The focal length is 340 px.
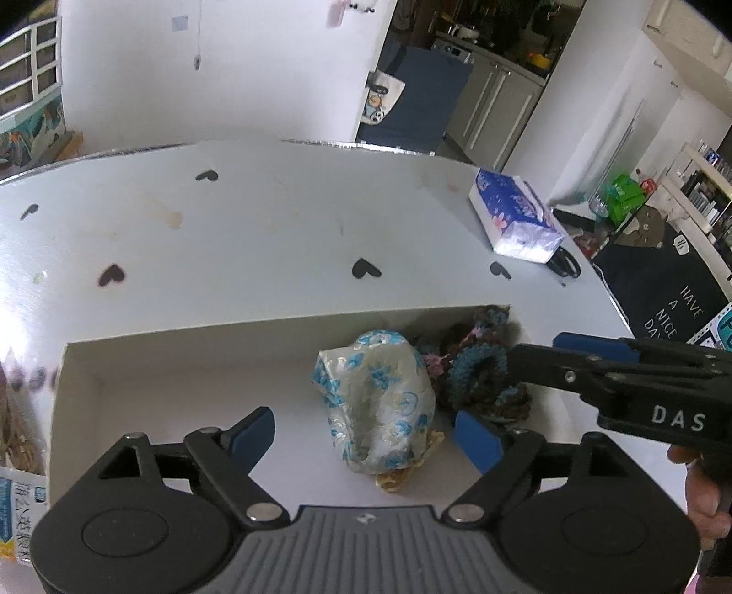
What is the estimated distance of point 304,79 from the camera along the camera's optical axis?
926 mm

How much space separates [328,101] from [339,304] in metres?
1.12

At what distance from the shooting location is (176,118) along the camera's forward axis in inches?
35.23

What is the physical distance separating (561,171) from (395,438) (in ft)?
5.94

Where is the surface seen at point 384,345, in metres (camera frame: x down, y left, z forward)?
(0.006, -0.011, 0.191)

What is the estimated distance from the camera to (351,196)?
0.37 meters

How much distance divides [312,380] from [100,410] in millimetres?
151

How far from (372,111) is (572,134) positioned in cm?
103.4

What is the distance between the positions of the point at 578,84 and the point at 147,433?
79.57 inches

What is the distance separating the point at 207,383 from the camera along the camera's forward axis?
208 mm

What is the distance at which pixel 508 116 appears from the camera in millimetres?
1668

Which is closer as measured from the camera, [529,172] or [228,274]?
[228,274]

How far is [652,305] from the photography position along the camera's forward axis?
106.9cm

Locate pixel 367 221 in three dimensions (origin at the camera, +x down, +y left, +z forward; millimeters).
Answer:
(-119, -2, 349)

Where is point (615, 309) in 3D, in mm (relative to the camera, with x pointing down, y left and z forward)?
(-35, -355, 388)

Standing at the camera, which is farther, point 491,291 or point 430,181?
point 430,181

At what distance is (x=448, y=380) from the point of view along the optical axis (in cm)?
21.7

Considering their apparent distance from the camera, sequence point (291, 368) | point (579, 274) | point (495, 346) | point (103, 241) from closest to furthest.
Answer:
point (495, 346), point (291, 368), point (103, 241), point (579, 274)

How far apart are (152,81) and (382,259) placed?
1.16 m

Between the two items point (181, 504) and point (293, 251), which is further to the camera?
point (293, 251)

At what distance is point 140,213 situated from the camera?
285 millimetres

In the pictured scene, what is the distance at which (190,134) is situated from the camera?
38.10 inches

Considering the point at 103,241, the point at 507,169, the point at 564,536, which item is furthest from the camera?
the point at 507,169
